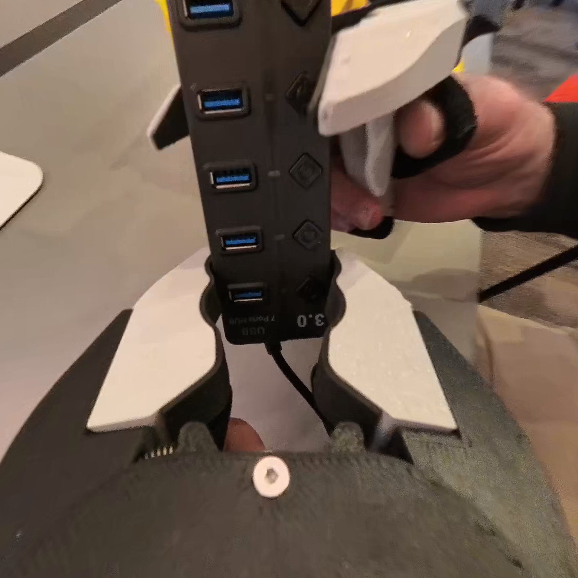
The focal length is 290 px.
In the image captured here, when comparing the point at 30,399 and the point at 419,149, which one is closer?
the point at 419,149

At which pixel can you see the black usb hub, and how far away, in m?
(260, 137), 0.086 m

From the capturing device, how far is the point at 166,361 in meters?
0.073

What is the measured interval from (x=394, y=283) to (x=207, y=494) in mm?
241

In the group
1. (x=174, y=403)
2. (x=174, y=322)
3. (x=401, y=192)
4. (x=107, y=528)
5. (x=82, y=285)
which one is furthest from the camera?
(x=82, y=285)

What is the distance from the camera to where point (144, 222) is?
0.845 ft

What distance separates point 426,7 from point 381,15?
13mm

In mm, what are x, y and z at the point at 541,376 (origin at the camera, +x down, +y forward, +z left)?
(75, 270, -218)

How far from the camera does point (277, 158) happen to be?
0.089 metres

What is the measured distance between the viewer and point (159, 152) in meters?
0.295

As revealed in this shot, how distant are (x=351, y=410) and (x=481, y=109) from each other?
13.7 centimetres

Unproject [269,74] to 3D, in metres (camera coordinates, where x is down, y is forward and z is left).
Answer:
(-0.060, 0.078, 0.005)

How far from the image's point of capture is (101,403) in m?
0.064

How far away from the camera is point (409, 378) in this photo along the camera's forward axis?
0.239 feet

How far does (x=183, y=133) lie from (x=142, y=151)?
23.8 cm

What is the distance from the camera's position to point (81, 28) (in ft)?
1.231

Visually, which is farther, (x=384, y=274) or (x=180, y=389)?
(x=384, y=274)

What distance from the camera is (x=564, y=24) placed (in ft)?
7.212
